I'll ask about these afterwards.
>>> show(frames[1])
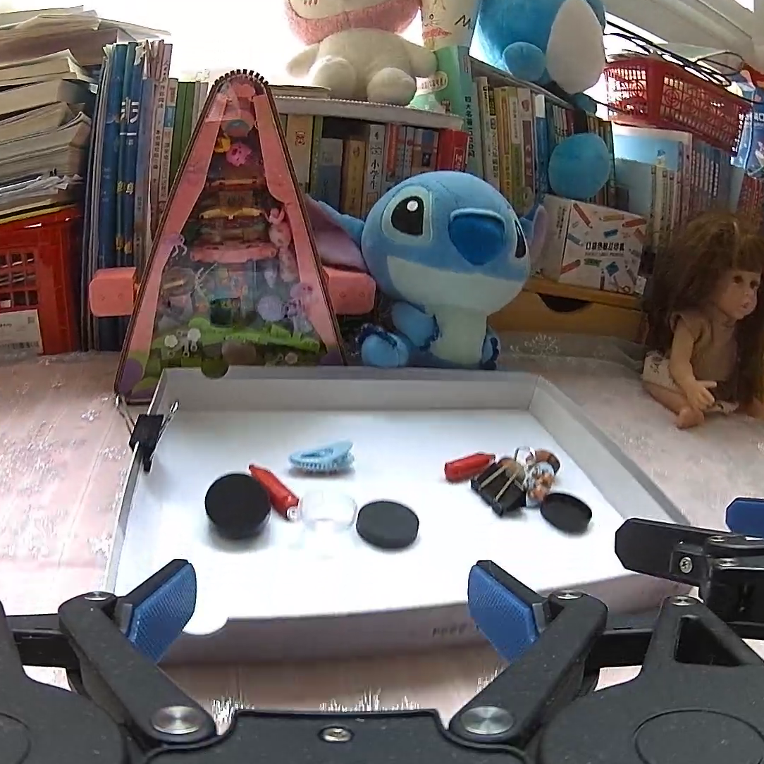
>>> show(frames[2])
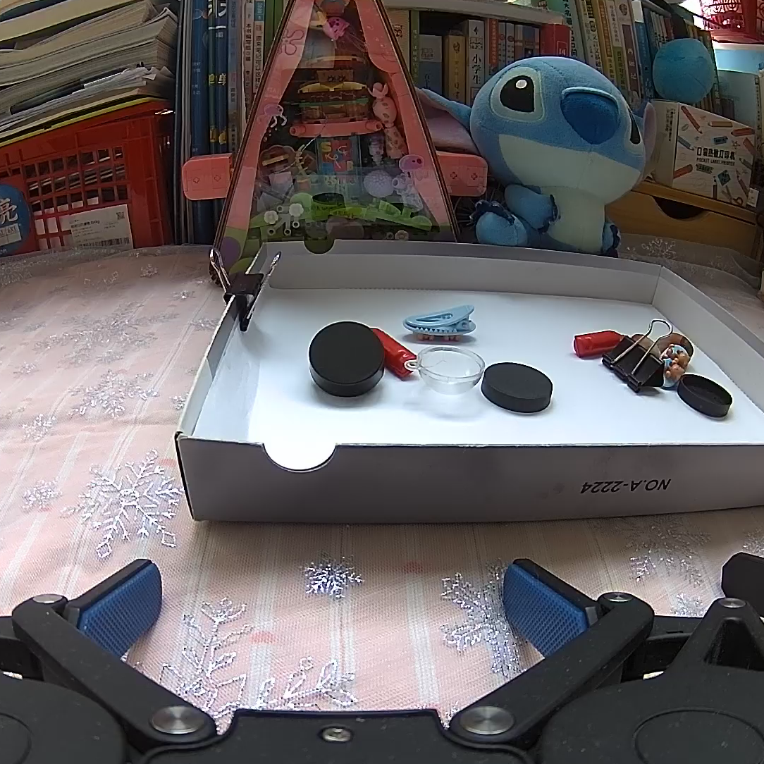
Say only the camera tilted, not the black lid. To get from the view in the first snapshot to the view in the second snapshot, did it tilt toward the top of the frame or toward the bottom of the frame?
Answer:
toward the bottom of the frame
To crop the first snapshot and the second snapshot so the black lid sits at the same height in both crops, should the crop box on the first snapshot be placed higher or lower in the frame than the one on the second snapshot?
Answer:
lower
